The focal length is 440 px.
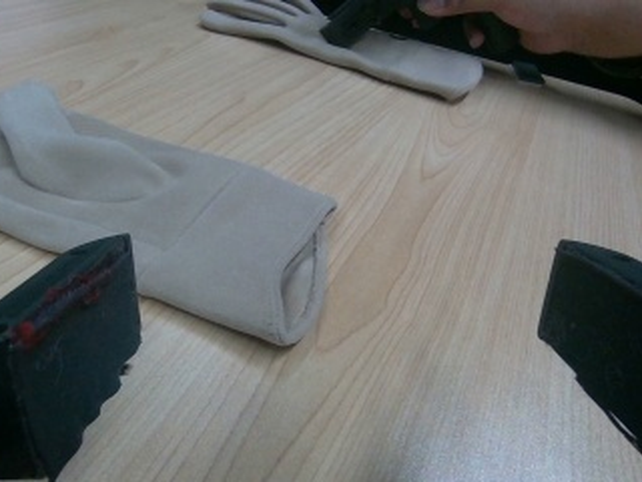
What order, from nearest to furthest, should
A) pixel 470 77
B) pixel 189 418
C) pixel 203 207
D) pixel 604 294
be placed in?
pixel 604 294, pixel 189 418, pixel 203 207, pixel 470 77

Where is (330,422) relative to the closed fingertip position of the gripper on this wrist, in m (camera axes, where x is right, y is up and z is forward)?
(-0.001, -0.046, 0.015)

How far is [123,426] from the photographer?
4.67 inches

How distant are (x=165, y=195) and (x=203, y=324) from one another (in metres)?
0.07

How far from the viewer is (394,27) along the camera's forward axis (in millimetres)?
413

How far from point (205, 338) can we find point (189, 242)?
0.153ft

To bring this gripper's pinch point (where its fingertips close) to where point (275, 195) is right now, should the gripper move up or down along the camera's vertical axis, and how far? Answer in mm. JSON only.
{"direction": "up", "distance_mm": 28}

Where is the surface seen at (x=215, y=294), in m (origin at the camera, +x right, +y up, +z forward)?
(-0.038, -0.019, 0.154)

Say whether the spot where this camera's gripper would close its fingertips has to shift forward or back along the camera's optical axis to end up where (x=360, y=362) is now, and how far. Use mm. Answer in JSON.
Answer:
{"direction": "forward", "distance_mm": 32}

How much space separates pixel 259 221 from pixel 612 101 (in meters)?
0.34

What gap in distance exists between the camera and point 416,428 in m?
0.13

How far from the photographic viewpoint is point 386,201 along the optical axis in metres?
0.22

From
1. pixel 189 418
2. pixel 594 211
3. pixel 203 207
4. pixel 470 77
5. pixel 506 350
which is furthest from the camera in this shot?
pixel 470 77

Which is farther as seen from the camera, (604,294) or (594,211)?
(594,211)

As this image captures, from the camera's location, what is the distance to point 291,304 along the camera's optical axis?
15.9 cm

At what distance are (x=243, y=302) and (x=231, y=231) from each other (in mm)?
41

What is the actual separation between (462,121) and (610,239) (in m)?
0.12

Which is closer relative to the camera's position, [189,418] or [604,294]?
[604,294]

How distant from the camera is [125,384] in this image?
5.03 inches

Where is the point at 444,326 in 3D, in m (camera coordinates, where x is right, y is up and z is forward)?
(0.045, -0.032, 0.163)

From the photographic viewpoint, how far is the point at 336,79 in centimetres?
32.9

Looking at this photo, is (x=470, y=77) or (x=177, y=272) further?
(x=470, y=77)

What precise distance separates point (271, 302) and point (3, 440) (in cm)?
9.8

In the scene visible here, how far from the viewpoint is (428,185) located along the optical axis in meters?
0.23

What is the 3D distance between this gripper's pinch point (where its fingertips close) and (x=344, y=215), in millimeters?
93

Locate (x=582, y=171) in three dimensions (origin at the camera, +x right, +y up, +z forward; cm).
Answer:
(15.8, 4.2, 27.0)

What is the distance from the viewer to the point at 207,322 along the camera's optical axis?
150 mm
